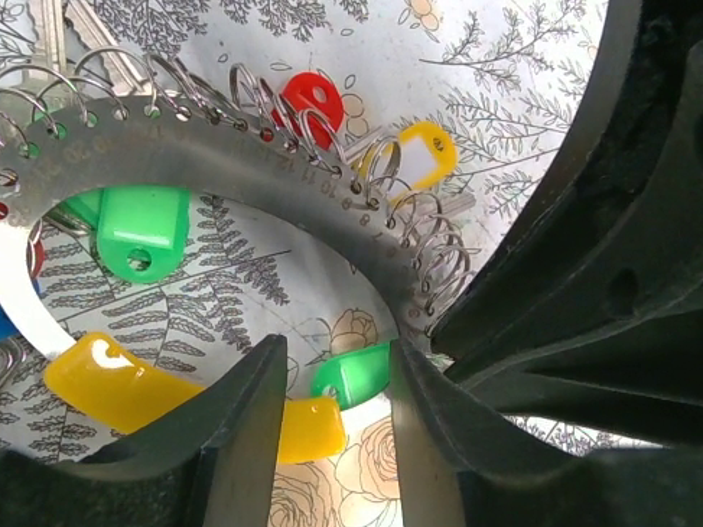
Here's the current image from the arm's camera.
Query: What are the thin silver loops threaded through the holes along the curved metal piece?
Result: metal key rings
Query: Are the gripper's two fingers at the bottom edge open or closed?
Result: open, with a gap between them
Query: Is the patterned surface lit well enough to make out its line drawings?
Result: Yes, it's bright enough that the leaf and flower drawings show clearly.
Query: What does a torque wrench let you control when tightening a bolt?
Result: how much torque is applied
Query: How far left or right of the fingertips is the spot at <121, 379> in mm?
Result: left by 50 mm
